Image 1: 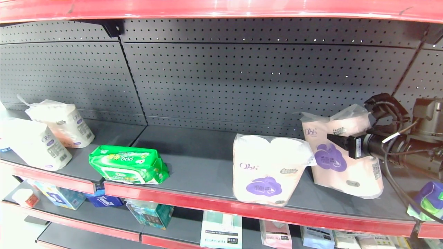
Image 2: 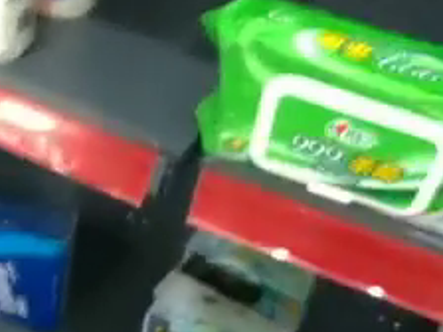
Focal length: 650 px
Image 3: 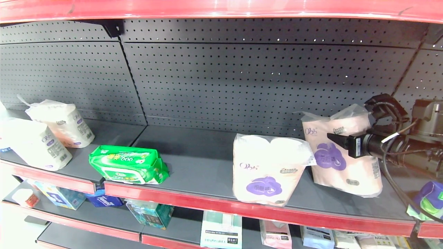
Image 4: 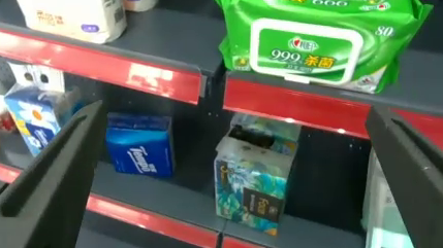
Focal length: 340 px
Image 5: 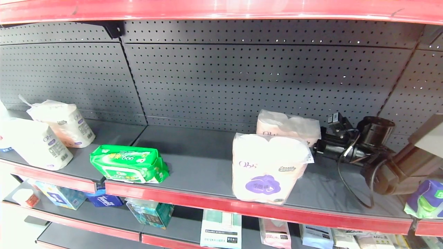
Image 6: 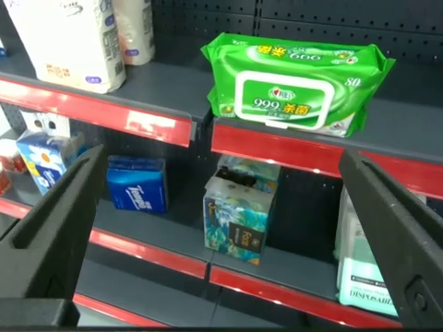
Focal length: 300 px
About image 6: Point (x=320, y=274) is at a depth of 69.8 cm.
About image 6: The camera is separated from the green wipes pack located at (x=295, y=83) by 35.8 cm.
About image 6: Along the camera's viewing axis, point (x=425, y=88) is 51.8 cm out.
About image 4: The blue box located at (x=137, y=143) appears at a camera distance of 72.7 cm.
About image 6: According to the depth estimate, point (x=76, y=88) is 47.1 cm from the camera.
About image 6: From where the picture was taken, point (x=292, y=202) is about 86.2 cm away.
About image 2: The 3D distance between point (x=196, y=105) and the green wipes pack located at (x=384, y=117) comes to 15.9 cm.
